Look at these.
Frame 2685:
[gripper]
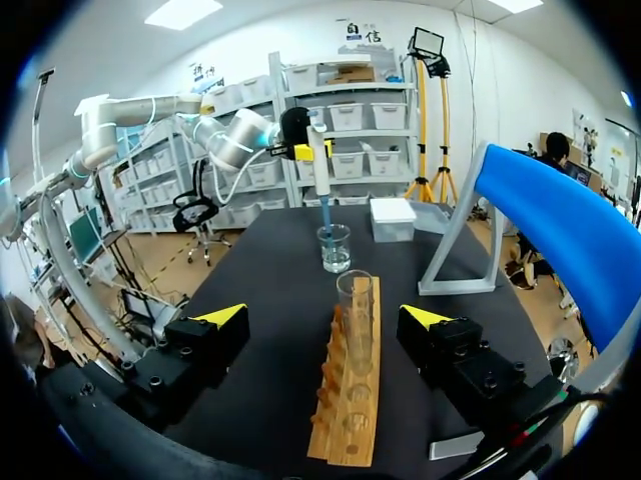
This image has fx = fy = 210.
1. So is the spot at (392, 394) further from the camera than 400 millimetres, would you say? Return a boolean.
False
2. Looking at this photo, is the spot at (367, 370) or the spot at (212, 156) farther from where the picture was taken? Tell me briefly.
The more distant is the spot at (212, 156).
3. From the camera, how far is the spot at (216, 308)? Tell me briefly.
Around 365 millimetres.
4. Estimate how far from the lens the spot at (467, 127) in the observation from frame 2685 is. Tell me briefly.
Around 1748 millimetres.
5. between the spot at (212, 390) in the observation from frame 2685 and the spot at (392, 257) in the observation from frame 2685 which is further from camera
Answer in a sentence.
The more distant is the spot at (392, 257) in the observation from frame 2685.
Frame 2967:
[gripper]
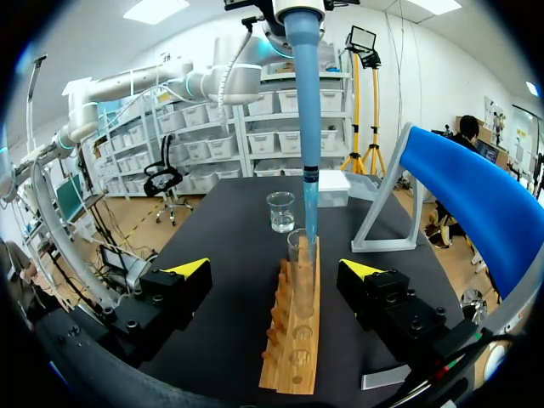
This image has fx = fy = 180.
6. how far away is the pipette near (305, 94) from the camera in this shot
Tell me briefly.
I'd estimate 71 millimetres.
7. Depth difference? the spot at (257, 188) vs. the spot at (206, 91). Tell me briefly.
Roughly 330 millimetres.
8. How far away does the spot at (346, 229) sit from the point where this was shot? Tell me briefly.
419 millimetres.
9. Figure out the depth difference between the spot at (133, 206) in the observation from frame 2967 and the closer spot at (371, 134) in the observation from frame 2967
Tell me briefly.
About 314 millimetres further away.
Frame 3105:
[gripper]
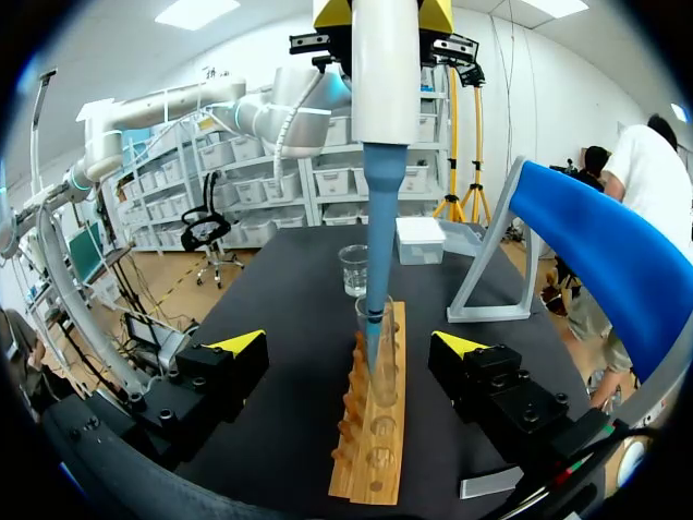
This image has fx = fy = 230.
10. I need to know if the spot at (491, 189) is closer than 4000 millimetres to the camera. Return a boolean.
True
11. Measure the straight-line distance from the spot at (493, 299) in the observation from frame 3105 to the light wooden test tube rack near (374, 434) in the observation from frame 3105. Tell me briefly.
Around 350 millimetres.
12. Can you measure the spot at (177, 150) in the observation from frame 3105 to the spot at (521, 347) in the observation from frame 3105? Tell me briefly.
I get 3421 millimetres.
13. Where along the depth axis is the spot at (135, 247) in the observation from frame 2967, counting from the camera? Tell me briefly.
It's about 1470 millimetres away.
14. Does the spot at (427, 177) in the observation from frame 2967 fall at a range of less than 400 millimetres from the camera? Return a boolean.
True
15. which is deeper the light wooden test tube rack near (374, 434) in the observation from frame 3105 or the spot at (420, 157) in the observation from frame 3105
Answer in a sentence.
That would be the spot at (420, 157) in the observation from frame 3105.
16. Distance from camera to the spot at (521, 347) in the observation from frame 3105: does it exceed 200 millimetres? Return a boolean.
True
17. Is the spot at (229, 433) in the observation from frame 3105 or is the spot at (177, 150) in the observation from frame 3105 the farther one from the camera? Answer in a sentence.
The spot at (177, 150) in the observation from frame 3105 is the farther one.
